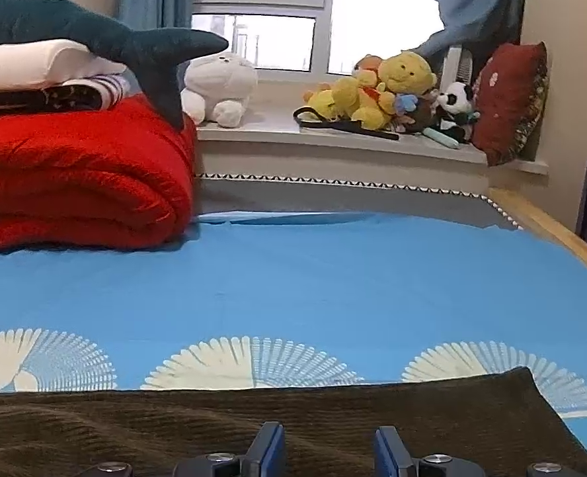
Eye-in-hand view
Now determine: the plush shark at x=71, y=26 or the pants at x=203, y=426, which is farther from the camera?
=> the plush shark
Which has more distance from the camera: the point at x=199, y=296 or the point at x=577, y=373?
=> Farther: the point at x=199, y=296
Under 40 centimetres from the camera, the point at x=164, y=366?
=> no
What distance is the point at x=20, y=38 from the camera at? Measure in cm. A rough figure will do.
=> About 93 centimetres from the camera.
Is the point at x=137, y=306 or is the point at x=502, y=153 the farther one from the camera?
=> I'd go with the point at x=502, y=153.
